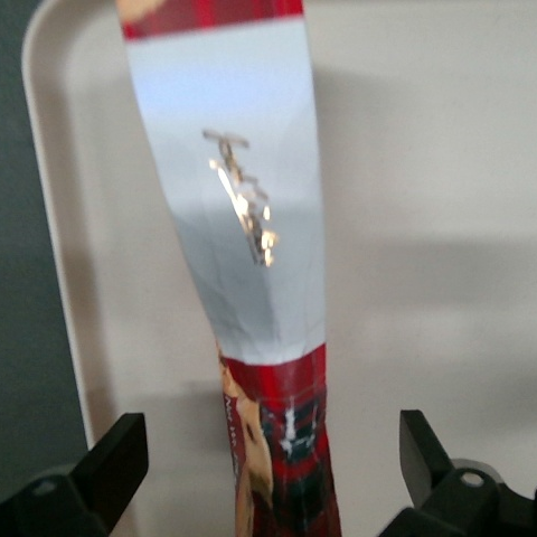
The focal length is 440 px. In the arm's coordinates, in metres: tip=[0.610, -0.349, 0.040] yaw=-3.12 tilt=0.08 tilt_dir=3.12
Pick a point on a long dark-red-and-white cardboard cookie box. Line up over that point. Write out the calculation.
Long dark-red-and-white cardboard cookie box: at (260, 257)
Going straight down, the gripper lands at: (269, 413)
Error right in the image ≈ -0.002 m
Error up in the image ≈ 0.067 m
Image right, in the arm's axes = (cos(yaw), sin(yaw)) = (cos(-3.12), sin(-3.12)) = (-1.000, -0.022)
Image up, in the arm's axes = (-sin(yaw), cos(yaw)) = (0.022, -1.000)
Move = error right × image right + error up × image up = -0.002 × (-1.000, -0.022) + 0.067 × (0.022, -1.000) = (0.003, -0.067) m
New position = tip + move = (0.610, -0.349) + (0.003, -0.067) = (0.613, -0.416) m
Length of the move = √(0.003² + (-0.067)²) = 0.067 m
Lined up before the move (within 0.02 m)? 0.067 ≥ 0.02, so no
